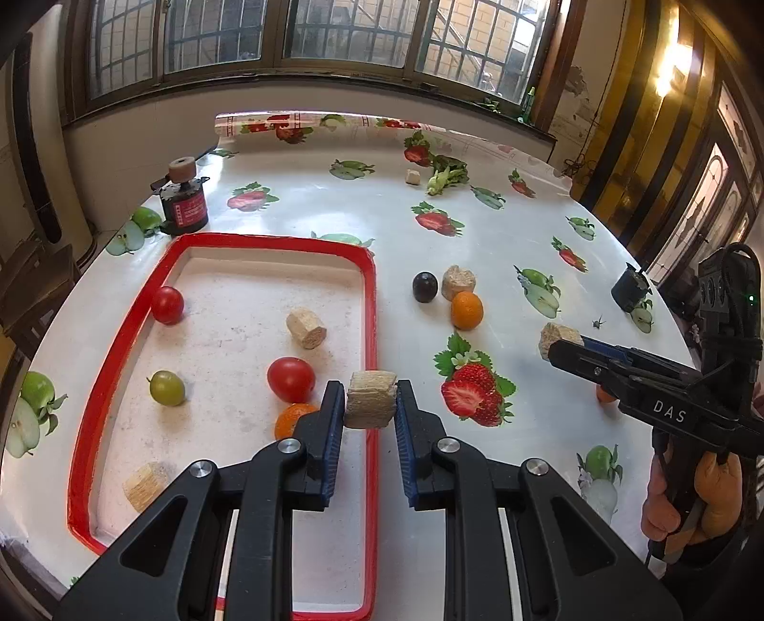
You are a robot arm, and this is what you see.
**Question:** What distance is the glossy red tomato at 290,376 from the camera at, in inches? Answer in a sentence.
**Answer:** Along the camera's viewing axis, the glossy red tomato at 290,376 is 7.3 in out.

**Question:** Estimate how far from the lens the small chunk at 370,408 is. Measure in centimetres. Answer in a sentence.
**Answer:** The distance from the camera to the small chunk at 370,408 is 11.3 cm.

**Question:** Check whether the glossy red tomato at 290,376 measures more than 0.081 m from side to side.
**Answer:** no

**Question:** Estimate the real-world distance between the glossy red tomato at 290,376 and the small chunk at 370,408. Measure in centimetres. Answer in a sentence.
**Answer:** distance from the glossy red tomato at 290,376 to the small chunk at 370,408 is roughly 9.0 cm

